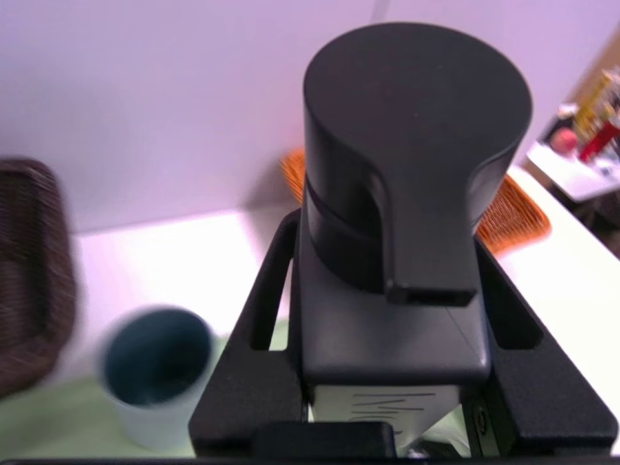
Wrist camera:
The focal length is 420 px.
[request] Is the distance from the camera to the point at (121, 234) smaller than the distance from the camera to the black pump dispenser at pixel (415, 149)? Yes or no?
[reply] no
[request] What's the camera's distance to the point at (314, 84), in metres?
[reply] 0.063 metres
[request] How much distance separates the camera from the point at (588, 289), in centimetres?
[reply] 53.9 centimetres
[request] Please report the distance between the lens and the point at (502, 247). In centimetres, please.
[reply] 45.3 centimetres
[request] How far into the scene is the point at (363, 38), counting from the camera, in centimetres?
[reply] 6.9 centimetres
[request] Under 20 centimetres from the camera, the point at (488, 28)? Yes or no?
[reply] no
